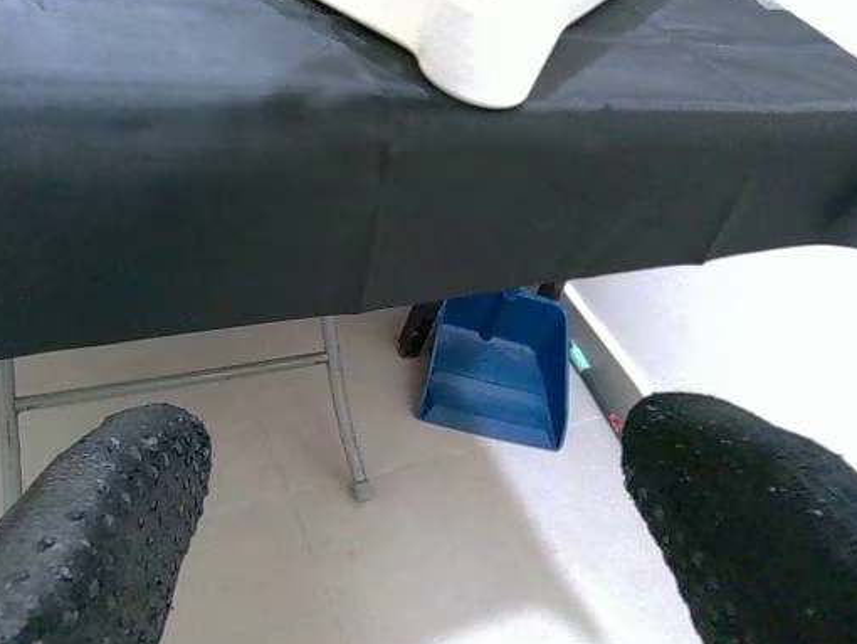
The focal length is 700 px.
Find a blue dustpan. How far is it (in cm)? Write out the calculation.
Location: (491, 375)
Edge pixels: (430, 349), (568, 375)
Span in the image = sqrt((568 - 430)**2 + (375 - 349)**2) = 140 px
Real span ~ 21.1 cm
Depth = focal length * real span / span in the image = 700 * 21.1 / 140 = 105.5 cm
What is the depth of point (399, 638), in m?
0.870
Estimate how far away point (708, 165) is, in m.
0.411
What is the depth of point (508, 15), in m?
0.285
